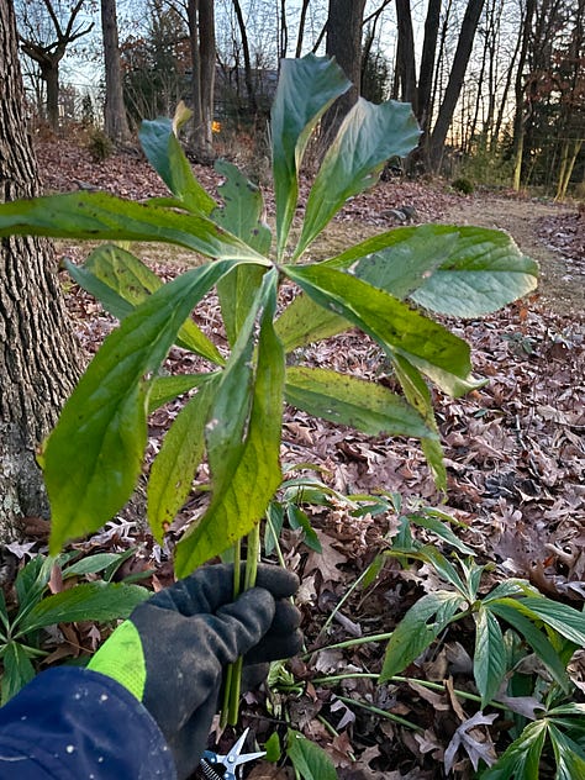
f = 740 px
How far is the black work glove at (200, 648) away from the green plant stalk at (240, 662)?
The distance of the black work glove at (200, 648) from the green plant stalk at (240, 662) is about 5.6 cm.
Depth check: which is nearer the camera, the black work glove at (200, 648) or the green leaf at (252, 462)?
Of the green leaf at (252, 462) and the black work glove at (200, 648), the one nearer the lens is the green leaf.
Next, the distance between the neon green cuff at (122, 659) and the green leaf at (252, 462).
The distance of the neon green cuff at (122, 659) from the green leaf at (252, 462) is about 21.7 cm.
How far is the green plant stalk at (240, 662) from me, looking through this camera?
From where the picture was taken, the green plant stalk at (240, 662) is about 58.5 cm away.
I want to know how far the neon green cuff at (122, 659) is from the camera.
Measured from the camera, the neon green cuff at (122, 659) is 53.0 cm away.
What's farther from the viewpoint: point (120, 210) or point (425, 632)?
Between point (120, 210) and point (425, 632), the one lying at greater depth is point (425, 632).
